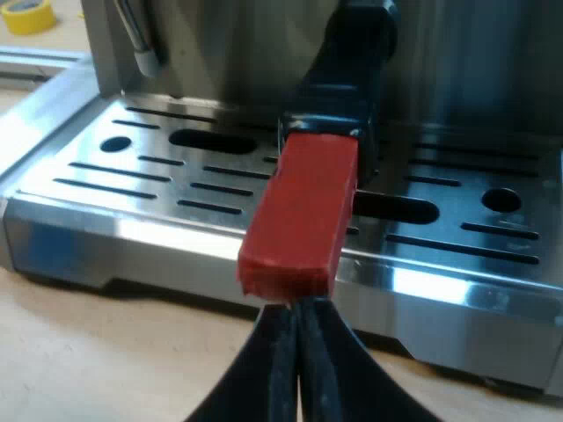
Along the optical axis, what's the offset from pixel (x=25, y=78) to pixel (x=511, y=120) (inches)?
-8 inches
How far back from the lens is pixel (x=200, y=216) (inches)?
11 inches
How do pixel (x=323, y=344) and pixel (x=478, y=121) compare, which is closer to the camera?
Pixel (x=323, y=344)
